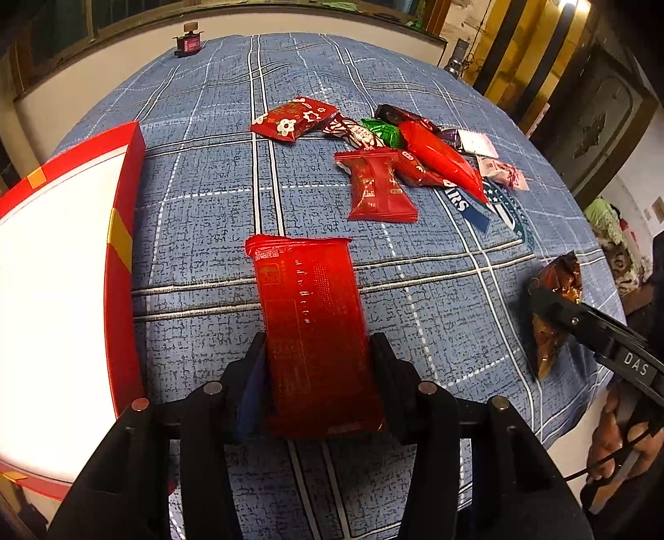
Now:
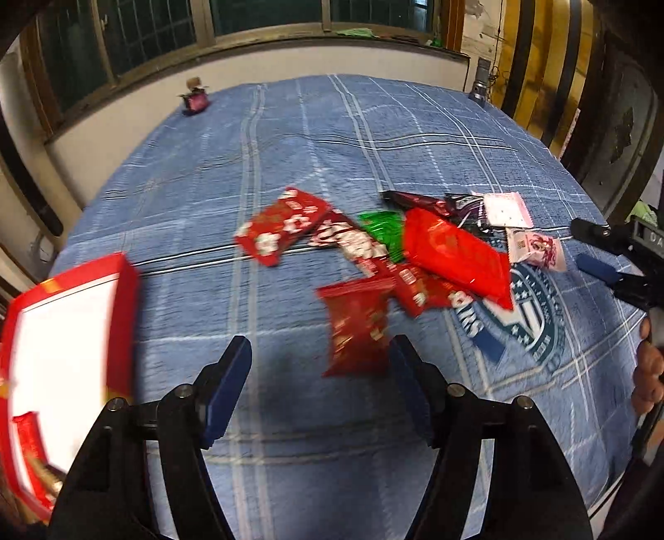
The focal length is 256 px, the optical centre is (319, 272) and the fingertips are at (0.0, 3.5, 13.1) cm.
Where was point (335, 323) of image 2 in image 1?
[357, 175]
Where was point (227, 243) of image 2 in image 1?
[241, 131]
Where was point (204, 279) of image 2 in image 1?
[220, 153]
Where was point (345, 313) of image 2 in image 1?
[366, 166]
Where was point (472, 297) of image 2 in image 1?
[456, 184]
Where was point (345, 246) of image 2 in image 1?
[353, 133]
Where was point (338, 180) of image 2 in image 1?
[340, 98]
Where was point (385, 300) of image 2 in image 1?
[393, 169]
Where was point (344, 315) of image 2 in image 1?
[365, 167]
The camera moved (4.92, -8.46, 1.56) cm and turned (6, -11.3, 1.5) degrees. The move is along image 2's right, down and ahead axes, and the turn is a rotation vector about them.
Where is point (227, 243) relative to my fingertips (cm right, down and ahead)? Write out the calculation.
In image 1: (241, 131)
Lens distortion: too large to triangulate
Estimated depth ≈ 22.0 cm
Right of the camera ≈ -8.4 cm
Down from the camera ≈ -2.6 cm
Offset = (right, down, depth) − fingertips = (-8.4, -2.6, 22.0) − (0.0, 3.5, 13.1) = (-8.4, -6.1, 8.9) cm
Would closing now pinch that exact spot? no
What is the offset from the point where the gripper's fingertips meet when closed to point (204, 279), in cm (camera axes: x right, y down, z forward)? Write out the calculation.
In image 1: (220, 153)
Lens distortion: too large to triangulate
Estimated depth ≈ 19.7 cm
Right of the camera ≈ -9.5 cm
Down from the camera ≈ 0.6 cm
Offset = (right, down, depth) − fingertips = (-9.5, 0.6, 19.7) − (0.0, 3.5, 13.1) = (-9.5, -2.9, 6.6) cm
Would closing now pinch that exact spot? no
